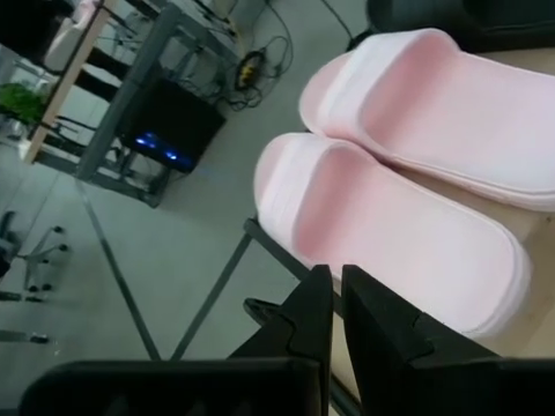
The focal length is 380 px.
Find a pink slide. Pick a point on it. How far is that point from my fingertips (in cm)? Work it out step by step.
Where the fingertips would meet: at (332, 277), depth ≈ 11.0 cm
Pink slide: at (522, 133), depth ≈ 21.9 cm
Ahead = object depth − fingertip depth = 21.9 − 11.0 = 10.9 cm
Right of the fingertips ≈ 12.2 cm
Down from the fingertips ≈ -6.5 cm
Distance = √(ahead² + right² + down²) = √(10.9² + 12.2² + (-6.5)²) = 17.6 cm
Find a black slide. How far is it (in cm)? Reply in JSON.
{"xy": [491, 24], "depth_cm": 25.8}
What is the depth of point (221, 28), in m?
2.649
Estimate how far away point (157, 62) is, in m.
2.221
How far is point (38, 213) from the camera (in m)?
4.286
